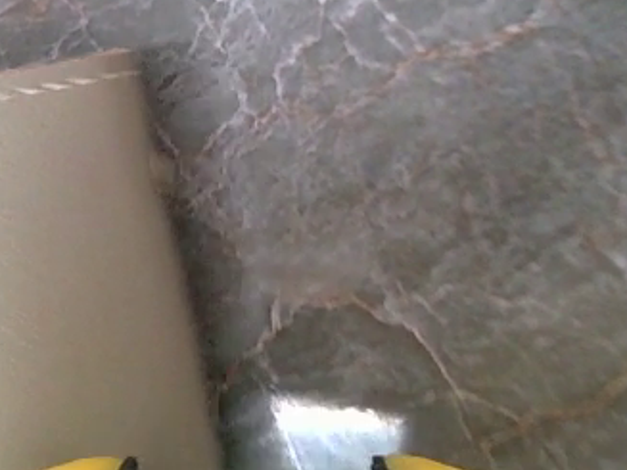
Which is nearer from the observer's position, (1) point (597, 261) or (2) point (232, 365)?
(1) point (597, 261)

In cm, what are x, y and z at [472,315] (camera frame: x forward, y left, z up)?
(9.0, -1.8, -0.9)

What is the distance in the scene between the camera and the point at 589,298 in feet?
0.277

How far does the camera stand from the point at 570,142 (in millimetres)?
80

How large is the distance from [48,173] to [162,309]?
0.074 ft

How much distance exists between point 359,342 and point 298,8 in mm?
42

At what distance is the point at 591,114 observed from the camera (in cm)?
7.9

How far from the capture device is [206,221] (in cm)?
10.0

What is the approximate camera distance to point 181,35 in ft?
0.304

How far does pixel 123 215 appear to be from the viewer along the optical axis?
0.090 meters

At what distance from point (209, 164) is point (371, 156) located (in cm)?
2.2

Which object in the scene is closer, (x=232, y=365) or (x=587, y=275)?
(x=587, y=275)

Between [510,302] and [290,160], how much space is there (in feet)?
0.101

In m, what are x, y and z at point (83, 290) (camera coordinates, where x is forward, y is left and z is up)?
(0.089, 0.028, -0.007)

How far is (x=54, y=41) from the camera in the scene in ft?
0.328

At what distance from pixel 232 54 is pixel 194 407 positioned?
4.7cm

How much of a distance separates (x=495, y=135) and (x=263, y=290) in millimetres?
36

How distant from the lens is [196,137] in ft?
0.316

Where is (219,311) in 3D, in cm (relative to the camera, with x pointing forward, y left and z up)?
(10.3, 1.3, -1.1)

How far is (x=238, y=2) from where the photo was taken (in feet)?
0.291
